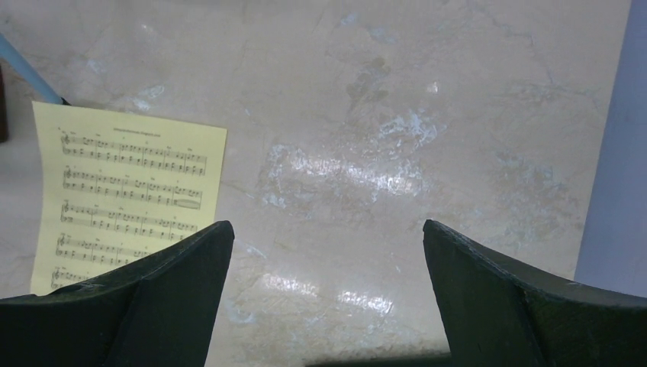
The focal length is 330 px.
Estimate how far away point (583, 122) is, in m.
0.390
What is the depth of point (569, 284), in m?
0.080
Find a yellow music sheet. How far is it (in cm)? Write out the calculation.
Position in the image: (133, 166)
Edge pixels: (43, 198), (216, 201)
Apparent span = √((216 - 43)² + (201 - 198)²) = 173 px
Physical span ≈ 21.3 cm
Distance = focal length · physical span / apparent span = 330 · 21.3 / 173 = 40.6 cm
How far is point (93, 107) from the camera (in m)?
0.396
